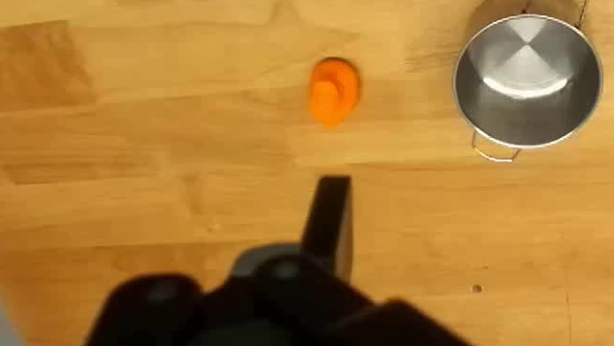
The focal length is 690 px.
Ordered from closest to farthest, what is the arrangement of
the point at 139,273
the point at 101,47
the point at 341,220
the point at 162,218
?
1. the point at 341,220
2. the point at 101,47
3. the point at 162,218
4. the point at 139,273

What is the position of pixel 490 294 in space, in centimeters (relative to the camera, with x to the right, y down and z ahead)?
(16.7, 11.0, 62.0)

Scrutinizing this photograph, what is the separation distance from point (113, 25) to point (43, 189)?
204 millimetres

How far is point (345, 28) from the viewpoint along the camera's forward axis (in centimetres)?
51.1

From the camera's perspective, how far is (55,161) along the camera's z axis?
0.668 meters

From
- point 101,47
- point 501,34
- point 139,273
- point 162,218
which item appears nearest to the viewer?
point 501,34

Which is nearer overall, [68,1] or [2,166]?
[68,1]

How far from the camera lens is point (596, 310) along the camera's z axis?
0.596 meters

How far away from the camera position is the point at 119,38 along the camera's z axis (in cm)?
57.2

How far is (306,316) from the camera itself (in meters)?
0.105

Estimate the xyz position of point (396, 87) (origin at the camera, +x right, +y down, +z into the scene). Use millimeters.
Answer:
(69, -66, 526)

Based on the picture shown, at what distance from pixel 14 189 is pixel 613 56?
0.552 m

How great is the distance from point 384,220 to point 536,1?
0.243 meters

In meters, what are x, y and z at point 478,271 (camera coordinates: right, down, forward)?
(0.152, 0.088, 0.608)

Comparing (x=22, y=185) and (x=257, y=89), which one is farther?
(x=22, y=185)

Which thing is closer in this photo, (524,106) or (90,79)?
(524,106)

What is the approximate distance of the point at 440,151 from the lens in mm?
548

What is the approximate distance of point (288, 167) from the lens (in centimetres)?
60.0

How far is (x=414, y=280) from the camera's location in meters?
0.634

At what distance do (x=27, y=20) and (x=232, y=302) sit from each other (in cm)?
53.2

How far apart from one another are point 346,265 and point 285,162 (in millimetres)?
461

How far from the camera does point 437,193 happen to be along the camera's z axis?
0.572 metres

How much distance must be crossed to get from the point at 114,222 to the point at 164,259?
0.192 feet
